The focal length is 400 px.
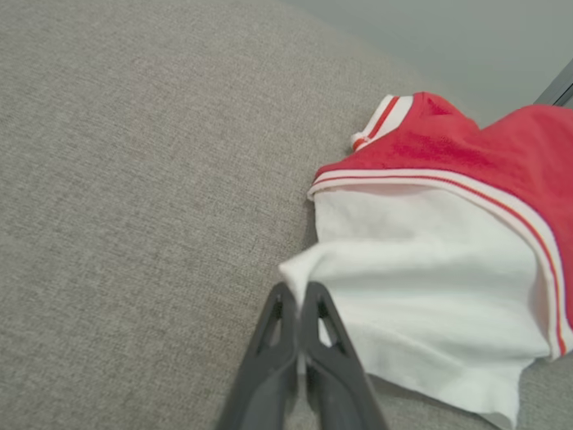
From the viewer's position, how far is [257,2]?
34.8cm

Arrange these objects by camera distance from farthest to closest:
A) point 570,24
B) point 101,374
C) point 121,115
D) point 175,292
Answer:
1. point 570,24
2. point 121,115
3. point 175,292
4. point 101,374

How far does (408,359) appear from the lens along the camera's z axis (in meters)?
0.134

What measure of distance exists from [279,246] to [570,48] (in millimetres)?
647

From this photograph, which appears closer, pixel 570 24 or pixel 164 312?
pixel 164 312

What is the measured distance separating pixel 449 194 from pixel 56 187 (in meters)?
0.147

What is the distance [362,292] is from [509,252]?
0.058 meters

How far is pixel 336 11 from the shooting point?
635 mm

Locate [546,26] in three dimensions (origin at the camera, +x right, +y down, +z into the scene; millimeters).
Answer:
(375, -273, 574)

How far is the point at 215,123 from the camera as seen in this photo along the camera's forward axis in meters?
0.208

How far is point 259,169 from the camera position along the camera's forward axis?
195mm

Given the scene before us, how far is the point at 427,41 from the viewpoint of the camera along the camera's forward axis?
0.630 m

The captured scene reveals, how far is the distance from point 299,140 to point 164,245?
0.322 feet

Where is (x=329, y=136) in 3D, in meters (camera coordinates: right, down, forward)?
(0.024, -0.044, 0.232)

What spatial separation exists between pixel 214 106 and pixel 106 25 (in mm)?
85

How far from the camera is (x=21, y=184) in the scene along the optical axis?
153 mm

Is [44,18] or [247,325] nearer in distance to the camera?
[247,325]

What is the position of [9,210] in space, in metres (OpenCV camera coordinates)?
(-0.096, -0.001, 0.145)

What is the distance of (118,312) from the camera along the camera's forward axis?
0.134 meters

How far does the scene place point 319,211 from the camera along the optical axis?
17.1 cm

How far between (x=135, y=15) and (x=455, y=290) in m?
0.241

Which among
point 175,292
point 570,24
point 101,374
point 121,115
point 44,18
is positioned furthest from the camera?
point 570,24
